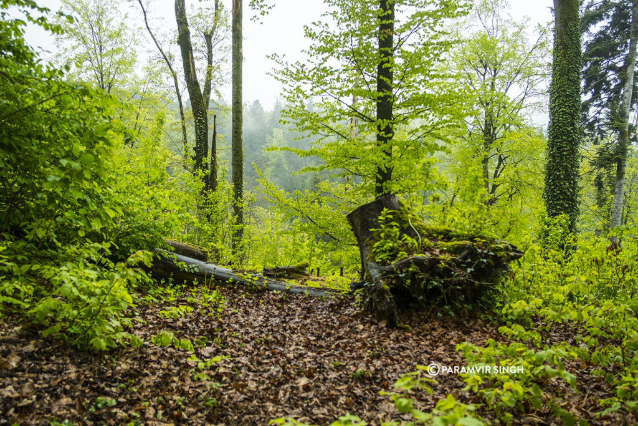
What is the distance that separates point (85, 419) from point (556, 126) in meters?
13.3

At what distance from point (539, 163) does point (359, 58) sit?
1387cm

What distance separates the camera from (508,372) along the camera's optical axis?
222 cm

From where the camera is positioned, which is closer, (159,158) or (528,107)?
(159,158)

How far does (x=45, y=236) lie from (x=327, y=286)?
4.70 metres

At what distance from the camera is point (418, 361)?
354 centimetres

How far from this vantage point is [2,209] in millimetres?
3109

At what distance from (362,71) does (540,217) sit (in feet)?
18.9

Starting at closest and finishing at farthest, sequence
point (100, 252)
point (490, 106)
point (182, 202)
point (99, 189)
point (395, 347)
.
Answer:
point (99, 189)
point (395, 347)
point (100, 252)
point (182, 202)
point (490, 106)

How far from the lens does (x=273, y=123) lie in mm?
77500

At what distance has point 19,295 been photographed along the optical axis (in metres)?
3.02

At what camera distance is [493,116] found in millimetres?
15992

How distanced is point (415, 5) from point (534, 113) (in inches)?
630

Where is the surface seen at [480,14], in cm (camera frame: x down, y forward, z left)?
(-1153, 1791, -938)

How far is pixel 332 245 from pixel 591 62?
19186 mm

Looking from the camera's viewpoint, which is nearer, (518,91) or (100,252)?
(100,252)

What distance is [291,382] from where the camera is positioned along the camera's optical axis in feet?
10.5

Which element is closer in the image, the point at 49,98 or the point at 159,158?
the point at 49,98

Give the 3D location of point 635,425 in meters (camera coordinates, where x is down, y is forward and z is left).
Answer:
(1.52, 2.22, -2.28)

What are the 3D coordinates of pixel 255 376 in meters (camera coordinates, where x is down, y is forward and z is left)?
(1.69, 3.21, 0.66)

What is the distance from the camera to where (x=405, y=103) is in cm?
651

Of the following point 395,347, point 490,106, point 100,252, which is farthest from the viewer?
point 490,106

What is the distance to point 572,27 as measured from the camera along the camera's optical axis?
1030 centimetres
